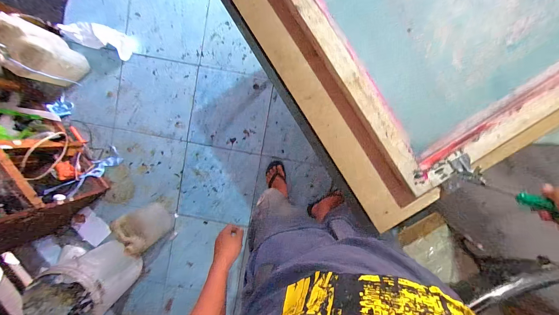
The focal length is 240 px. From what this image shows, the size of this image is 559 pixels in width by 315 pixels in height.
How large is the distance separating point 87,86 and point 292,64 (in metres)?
1.242

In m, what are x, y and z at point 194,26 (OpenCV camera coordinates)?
(-0.421, -0.648, 1.202)

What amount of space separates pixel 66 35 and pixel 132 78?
0.322m

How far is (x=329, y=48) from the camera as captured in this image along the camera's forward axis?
0.466 metres

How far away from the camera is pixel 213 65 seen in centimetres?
123.5

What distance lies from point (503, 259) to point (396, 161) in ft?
2.171

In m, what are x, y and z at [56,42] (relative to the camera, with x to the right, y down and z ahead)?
(-0.982, -0.505, 1.072)

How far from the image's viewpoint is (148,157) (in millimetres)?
1265

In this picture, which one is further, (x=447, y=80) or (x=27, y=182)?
(x=27, y=182)

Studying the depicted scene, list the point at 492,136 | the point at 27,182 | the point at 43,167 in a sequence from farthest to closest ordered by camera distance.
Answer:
the point at 43,167
the point at 27,182
the point at 492,136

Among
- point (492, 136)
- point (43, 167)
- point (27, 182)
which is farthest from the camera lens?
point (43, 167)

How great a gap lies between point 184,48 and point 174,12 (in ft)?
0.538

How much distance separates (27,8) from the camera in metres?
1.034

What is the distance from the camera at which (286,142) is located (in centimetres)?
124.2

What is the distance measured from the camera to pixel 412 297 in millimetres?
234

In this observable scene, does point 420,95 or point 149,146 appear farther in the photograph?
point 149,146

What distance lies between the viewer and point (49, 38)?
3.422 ft

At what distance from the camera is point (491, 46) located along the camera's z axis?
501 millimetres

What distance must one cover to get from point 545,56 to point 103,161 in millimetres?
1653

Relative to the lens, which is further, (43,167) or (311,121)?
(43,167)

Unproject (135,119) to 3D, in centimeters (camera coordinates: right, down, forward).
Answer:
(-74.3, -19.3, 125.1)

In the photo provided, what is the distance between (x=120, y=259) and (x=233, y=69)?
102.8 cm

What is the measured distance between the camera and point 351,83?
1.539 feet
